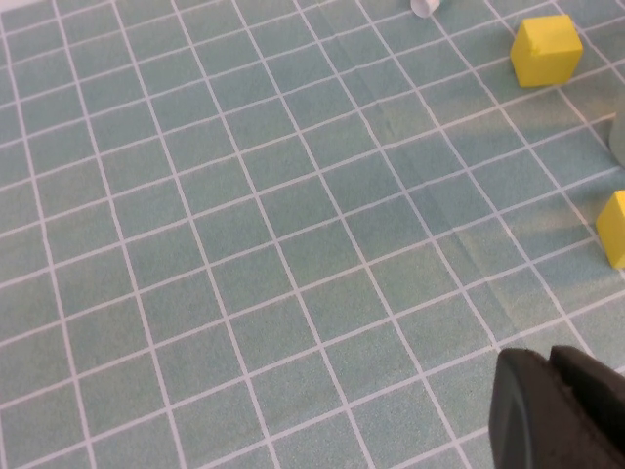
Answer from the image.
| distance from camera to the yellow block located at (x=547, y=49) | 41.6 centimetres. |
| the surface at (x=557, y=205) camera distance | 39.6 centimetres. |
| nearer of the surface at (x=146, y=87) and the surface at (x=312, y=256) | The surface at (x=312, y=256). |
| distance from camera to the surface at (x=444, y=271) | 37.8 centimetres. |
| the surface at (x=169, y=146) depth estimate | 44.1 centimetres. |
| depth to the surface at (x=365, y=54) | 47.3 centimetres. |
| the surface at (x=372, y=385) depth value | 34.6 centimetres. |
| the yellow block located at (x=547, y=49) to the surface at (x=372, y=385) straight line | 26.2 centimetres. |
